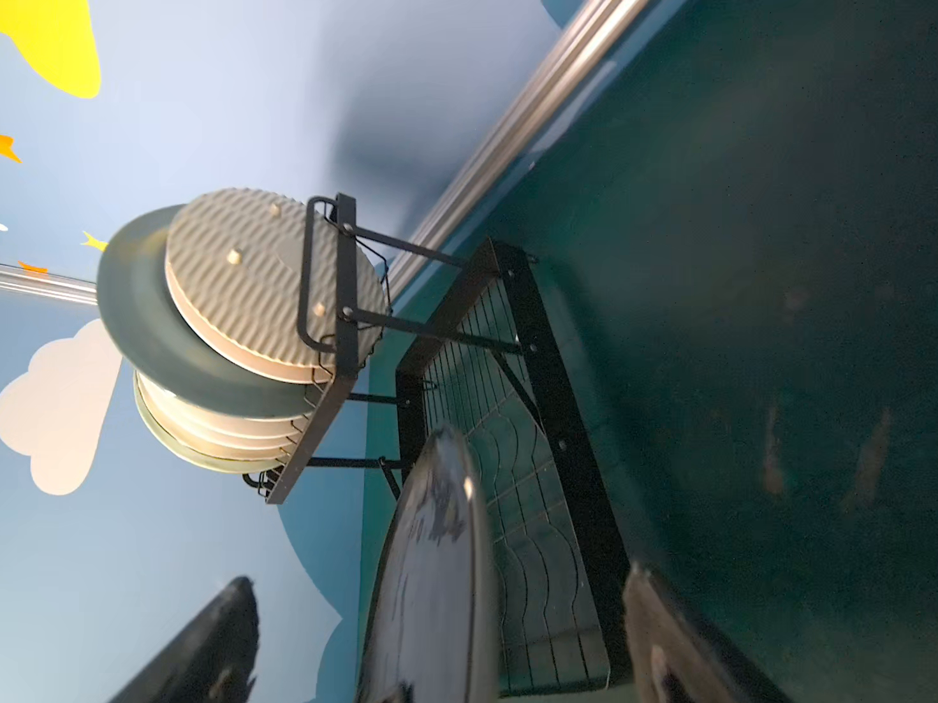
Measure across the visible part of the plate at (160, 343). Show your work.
True size ~ 17.8 cm
Edges: (118, 232), (251, 417)
Apparent size = sqrt((251 - 118)**2 + (417 - 232)**2) = 228 px
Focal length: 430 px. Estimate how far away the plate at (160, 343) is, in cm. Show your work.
Depth = focal length * true size / apparent size = 430 * 17.8 / 228 = 33.6 cm
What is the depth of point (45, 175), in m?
0.585
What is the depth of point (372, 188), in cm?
61.4
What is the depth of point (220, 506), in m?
0.857
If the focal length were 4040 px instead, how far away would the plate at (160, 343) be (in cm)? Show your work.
Depth = focal length * true size / apparent size = 4040 * 17.8 / 228 = 315.4 cm
